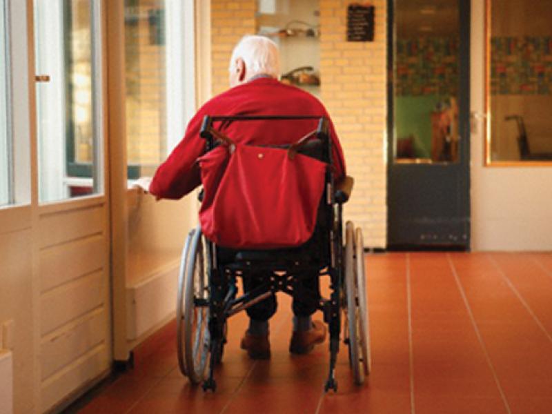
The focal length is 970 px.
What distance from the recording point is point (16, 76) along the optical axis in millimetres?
2760

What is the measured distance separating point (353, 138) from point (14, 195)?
5169 mm

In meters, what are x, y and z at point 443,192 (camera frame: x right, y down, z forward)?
(1.35, -0.12, 7.80)

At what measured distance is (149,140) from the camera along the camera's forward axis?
14.6ft

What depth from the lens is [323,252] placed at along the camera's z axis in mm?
3354

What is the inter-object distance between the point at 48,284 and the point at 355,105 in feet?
16.4

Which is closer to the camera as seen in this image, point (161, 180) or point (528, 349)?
point (161, 180)

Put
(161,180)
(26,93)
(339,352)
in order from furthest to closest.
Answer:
(339,352)
(161,180)
(26,93)

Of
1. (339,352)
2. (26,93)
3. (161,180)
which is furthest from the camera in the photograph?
(339,352)

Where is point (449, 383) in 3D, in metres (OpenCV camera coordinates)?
(0.63, 0.64, 3.48)

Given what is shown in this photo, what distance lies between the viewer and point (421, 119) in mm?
7797

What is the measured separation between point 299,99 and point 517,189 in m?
4.76

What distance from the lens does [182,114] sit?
4.96 metres

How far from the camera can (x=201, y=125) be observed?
3.34 metres

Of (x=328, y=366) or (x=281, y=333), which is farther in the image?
(x=281, y=333)

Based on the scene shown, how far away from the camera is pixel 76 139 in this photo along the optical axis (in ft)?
11.3

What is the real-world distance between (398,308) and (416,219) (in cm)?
277

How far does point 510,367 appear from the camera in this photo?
3736 millimetres

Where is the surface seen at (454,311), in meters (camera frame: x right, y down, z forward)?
(0.92, 0.54, 5.01)

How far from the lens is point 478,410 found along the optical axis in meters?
3.12

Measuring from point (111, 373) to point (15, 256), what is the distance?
112cm

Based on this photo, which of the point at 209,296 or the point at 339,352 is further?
the point at 339,352

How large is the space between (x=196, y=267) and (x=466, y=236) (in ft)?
15.8
